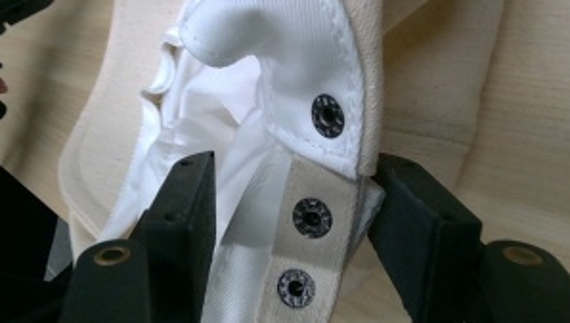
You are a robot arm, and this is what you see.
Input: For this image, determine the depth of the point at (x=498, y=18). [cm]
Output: 14.4 centimetres
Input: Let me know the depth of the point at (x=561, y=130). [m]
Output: 0.137 metres
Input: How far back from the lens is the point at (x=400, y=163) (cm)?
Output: 9.6 centimetres
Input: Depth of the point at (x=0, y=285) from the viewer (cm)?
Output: 45.7 centimetres
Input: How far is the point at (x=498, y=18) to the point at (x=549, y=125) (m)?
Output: 0.039 metres
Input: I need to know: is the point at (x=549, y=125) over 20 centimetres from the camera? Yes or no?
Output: no
